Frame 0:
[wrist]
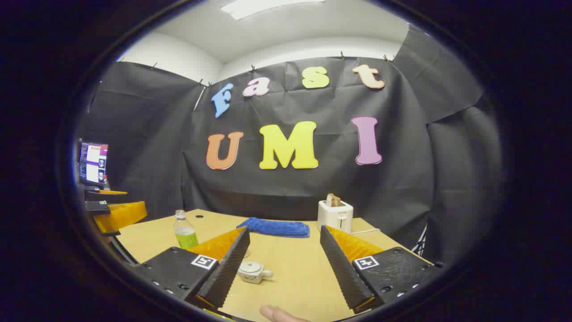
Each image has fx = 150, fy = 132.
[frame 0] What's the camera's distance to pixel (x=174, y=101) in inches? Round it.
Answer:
Approx. 34 inches
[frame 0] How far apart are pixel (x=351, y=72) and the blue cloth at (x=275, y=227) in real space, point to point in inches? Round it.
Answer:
Approx. 48 inches
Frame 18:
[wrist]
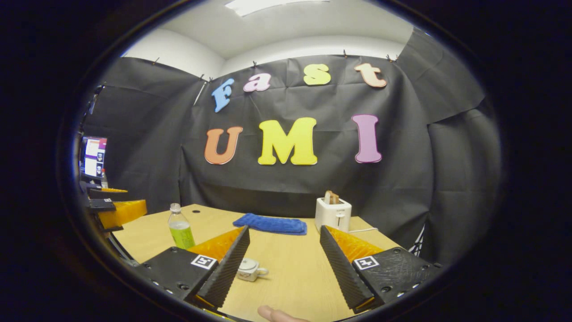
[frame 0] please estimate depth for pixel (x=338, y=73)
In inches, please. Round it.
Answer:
Approx. 32 inches
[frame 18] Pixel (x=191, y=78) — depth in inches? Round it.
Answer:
Approx. 38 inches
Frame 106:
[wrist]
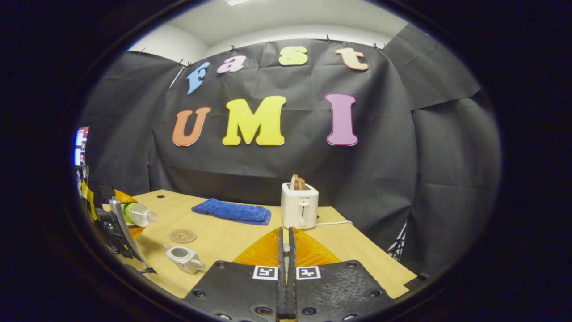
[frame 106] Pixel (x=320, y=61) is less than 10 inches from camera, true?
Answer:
No
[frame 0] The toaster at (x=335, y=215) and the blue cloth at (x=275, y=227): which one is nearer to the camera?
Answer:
The toaster
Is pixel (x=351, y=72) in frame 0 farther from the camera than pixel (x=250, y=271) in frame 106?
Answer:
Yes
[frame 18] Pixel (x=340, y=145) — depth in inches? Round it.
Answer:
Approx. 28 inches
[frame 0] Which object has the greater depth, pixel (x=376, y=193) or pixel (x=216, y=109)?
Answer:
Pixel (x=216, y=109)
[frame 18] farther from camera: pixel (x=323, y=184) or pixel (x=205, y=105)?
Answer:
Pixel (x=205, y=105)
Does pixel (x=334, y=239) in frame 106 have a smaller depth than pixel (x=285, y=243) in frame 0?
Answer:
Yes
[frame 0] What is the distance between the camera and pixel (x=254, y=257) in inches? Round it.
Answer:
Approx. 15 inches
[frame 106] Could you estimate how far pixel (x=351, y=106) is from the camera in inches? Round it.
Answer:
Approx. 24 inches
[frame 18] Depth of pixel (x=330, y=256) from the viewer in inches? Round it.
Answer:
Approx. 4 inches
